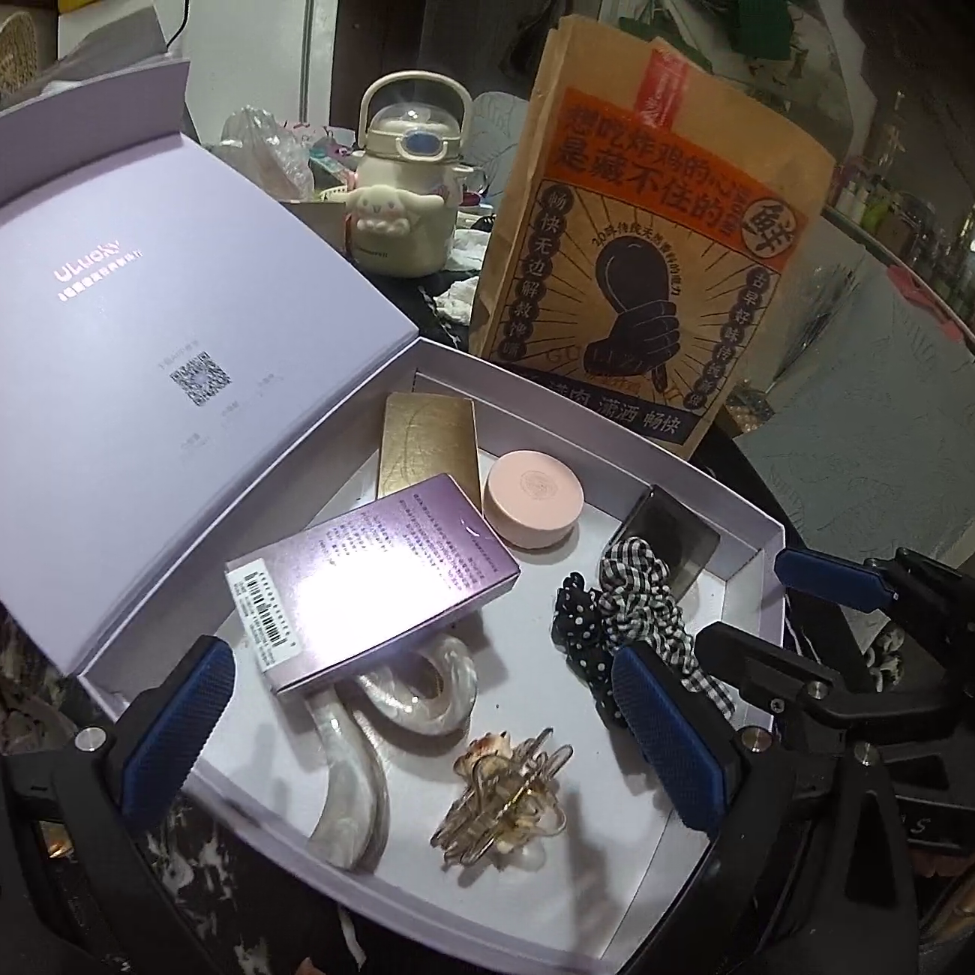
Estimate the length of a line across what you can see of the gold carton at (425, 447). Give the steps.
Actual size ≈ 4.4 cm
Endpoints: (381, 443), (478, 453)
Size in pixels = √((478 − 381)² + (453 − 443)²) = 98 px
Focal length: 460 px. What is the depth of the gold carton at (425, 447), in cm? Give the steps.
Distance = focal length × actual size / size in pixels = 460 × 4.4 / 98 = 20.7 cm
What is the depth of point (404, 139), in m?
0.271
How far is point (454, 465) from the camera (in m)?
0.199
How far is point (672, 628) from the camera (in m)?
0.163
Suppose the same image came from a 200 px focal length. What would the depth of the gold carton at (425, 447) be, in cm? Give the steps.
Distance = focal length × actual size / size in pixels = 200 × 4.4 / 98 = 9.0 cm
